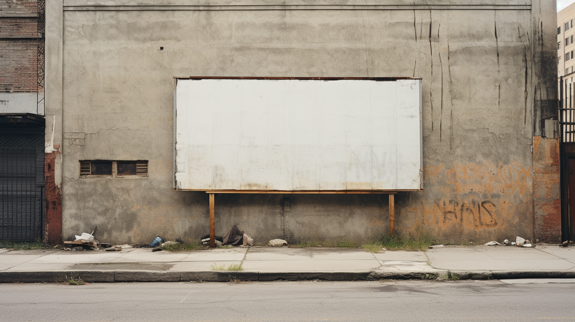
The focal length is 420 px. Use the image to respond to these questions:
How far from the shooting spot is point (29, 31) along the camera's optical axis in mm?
11062

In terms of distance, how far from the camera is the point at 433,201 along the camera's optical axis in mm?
10828

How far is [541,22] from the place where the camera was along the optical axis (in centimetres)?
1084

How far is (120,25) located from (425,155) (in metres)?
8.70

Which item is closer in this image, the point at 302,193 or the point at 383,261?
the point at 383,261

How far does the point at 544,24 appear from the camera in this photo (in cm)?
1084

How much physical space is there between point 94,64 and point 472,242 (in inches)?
429

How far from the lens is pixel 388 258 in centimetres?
909

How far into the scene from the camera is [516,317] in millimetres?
5188

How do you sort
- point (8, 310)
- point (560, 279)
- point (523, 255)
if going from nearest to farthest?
point (8, 310)
point (560, 279)
point (523, 255)

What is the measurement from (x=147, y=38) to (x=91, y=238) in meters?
5.39

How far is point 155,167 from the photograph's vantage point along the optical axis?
35.6ft

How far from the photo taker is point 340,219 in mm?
10859

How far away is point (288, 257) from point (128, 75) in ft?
20.7

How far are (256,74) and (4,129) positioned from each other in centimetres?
686

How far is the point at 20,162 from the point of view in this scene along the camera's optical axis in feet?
36.4

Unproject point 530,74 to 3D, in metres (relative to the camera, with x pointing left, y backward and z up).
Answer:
(-6.36, -10.89, 2.27)

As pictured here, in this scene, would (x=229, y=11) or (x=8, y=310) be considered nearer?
(x=8, y=310)

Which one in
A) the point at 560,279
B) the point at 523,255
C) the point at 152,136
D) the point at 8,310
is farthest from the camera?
the point at 152,136

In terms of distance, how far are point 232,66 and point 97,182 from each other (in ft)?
15.3

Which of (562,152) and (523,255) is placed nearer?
(523,255)

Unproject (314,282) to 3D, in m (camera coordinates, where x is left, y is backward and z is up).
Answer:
(-0.49, -7.55, -2.20)

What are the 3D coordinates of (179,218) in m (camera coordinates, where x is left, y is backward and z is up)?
(2.83, -10.87, -1.49)
